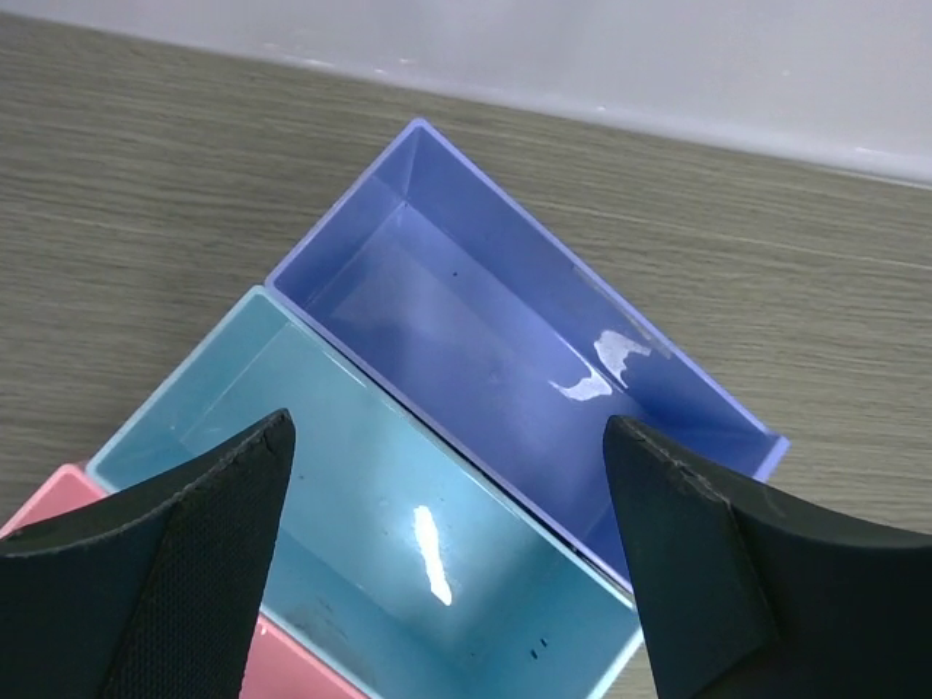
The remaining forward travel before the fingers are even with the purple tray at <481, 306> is 99 mm.
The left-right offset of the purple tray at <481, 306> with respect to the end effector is 10 mm right.
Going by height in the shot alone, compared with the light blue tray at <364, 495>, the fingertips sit higher.
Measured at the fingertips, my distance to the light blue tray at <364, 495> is 115 mm.
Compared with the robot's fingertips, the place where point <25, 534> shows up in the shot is lower.
